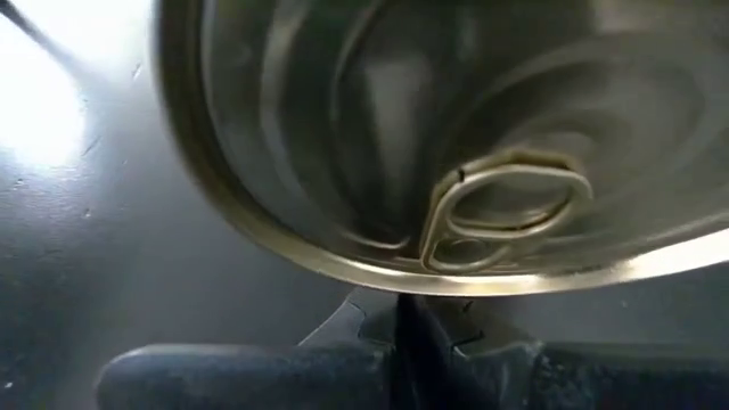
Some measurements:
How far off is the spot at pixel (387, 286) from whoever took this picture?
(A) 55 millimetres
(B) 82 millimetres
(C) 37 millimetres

(B) 82 millimetres

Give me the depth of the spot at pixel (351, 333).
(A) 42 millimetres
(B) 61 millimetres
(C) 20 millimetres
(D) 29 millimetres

(B) 61 millimetres

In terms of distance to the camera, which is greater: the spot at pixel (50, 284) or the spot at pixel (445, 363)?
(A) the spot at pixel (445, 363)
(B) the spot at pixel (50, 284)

(B) the spot at pixel (50, 284)

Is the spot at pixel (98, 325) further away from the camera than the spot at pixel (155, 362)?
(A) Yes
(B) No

(A) Yes

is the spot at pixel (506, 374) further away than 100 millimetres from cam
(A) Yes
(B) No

(B) No

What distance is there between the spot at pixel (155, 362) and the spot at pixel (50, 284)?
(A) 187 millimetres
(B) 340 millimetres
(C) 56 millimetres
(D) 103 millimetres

(D) 103 millimetres

